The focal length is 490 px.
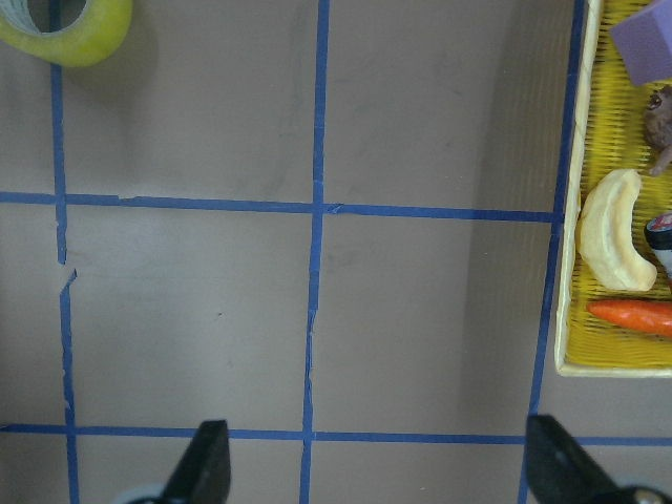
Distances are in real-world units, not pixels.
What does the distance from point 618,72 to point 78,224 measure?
529 mm

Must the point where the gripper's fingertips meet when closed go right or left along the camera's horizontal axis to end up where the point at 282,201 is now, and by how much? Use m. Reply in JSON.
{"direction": "left", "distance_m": 0.064}

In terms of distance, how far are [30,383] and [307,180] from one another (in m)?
0.346

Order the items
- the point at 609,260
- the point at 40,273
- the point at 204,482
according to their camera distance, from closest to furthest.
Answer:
the point at 204,482 < the point at 609,260 < the point at 40,273

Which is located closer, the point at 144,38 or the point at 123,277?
the point at 144,38

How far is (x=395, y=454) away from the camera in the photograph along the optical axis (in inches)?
20.25

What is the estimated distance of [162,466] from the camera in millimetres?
509

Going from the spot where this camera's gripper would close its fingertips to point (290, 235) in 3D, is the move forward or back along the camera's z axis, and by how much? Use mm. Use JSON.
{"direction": "forward", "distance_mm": 313}

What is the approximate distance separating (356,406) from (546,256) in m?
0.245

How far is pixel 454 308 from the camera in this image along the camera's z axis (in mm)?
491

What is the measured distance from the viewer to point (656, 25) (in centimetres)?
38.8

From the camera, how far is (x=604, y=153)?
46.3 cm

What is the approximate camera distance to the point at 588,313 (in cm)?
48.0

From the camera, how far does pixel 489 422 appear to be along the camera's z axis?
0.512 m

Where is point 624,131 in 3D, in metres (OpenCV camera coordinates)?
(0.272, -0.116, 0.461)

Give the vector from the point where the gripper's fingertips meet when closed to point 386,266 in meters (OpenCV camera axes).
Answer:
(0.037, -0.046, 0.321)

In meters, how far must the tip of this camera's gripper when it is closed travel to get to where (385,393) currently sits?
0.355

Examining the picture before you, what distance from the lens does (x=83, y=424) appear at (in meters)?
0.498

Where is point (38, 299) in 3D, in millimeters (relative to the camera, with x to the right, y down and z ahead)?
(-293, 45, 476)

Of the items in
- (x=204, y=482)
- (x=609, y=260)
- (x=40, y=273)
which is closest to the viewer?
(x=204, y=482)

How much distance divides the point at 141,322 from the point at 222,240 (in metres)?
0.116

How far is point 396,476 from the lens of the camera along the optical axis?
0.518 meters

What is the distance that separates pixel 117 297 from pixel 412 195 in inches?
12.00

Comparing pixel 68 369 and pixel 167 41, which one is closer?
pixel 167 41

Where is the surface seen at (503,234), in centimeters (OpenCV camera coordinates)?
(16.4, -1.9, 48.0)

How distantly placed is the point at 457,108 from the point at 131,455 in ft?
1.568
